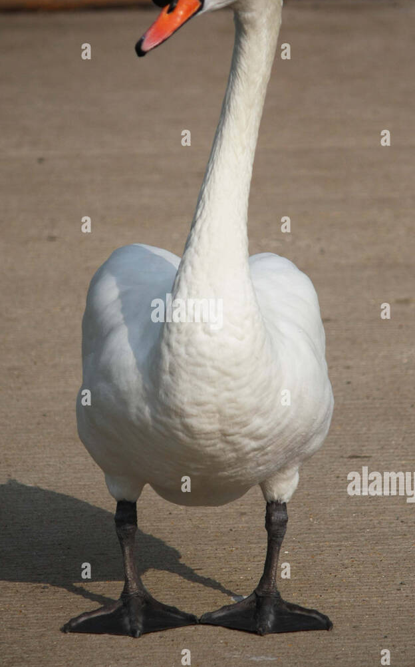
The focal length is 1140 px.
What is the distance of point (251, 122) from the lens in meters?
3.50

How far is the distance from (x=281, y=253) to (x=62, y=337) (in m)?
1.76

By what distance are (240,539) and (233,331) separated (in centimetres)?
151

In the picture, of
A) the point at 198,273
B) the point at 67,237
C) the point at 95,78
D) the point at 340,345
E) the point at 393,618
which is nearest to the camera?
the point at 198,273

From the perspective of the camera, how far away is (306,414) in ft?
11.7

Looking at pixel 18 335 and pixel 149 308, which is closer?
pixel 149 308

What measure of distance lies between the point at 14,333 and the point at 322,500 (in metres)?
2.37

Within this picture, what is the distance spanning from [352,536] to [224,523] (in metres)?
0.53

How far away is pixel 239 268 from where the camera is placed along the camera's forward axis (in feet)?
11.0

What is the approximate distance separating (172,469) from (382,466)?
5.65 feet

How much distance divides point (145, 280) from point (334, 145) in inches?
228

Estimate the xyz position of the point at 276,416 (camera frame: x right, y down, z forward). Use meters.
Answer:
(0.21, 0.25, 3.43)

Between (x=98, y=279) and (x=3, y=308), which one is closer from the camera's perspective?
(x=98, y=279)

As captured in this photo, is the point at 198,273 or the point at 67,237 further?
the point at 67,237

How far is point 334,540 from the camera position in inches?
176

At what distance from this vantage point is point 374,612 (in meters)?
3.98

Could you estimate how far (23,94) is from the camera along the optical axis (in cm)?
1077

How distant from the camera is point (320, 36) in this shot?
1250cm

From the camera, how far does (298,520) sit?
4638mm

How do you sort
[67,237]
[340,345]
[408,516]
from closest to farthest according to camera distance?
[408,516] < [340,345] < [67,237]

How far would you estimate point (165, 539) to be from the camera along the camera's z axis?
179 inches

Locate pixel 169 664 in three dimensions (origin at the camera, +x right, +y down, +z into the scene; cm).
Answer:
(-12, 107, 369)

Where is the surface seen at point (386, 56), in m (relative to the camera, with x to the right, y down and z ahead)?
(1.82, -2.83, 11.75)
